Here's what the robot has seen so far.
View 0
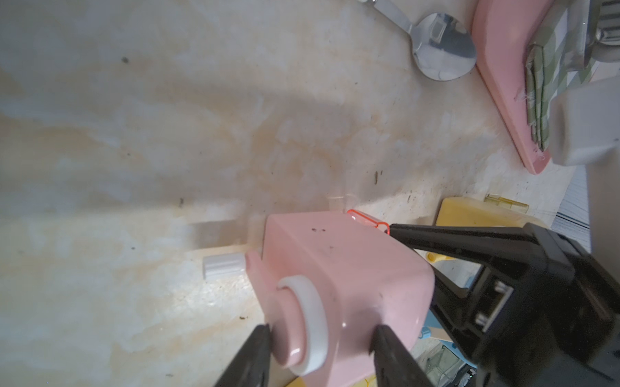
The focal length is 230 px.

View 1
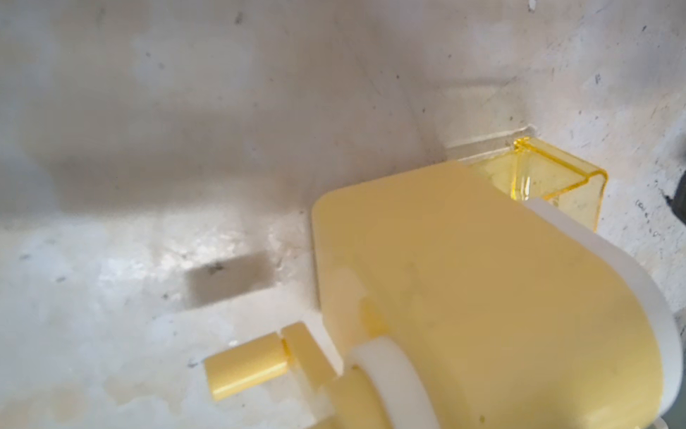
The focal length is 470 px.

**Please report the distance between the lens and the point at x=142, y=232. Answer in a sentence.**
The camera is separated from the point at x=142, y=232 by 124 mm.

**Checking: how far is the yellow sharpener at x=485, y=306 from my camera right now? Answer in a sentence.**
The yellow sharpener at x=485, y=306 is at a depth of 95 mm.

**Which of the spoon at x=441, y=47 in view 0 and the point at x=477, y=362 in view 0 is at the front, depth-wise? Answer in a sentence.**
Measured from the camera, the closer of the spoon at x=441, y=47 in view 0 and the point at x=477, y=362 in view 0 is the point at x=477, y=362 in view 0.

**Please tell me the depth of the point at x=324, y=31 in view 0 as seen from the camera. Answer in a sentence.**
Along the camera's viewing axis, the point at x=324, y=31 in view 0 is 122 mm out.

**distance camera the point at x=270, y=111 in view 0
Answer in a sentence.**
From the look of it, the point at x=270, y=111 in view 0 is 119 mm from the camera.

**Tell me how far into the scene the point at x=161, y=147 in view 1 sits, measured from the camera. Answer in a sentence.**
The estimated depth of the point at x=161, y=147 in view 1 from the camera is 116 mm.

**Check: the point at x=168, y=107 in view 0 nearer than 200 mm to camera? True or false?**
true

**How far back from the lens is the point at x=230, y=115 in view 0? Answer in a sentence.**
The range from the camera to the point at x=230, y=115 in view 0 is 110 mm.

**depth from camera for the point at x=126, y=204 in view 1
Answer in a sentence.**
The distance between the lens and the point at x=126, y=204 in view 1 is 120 mm.

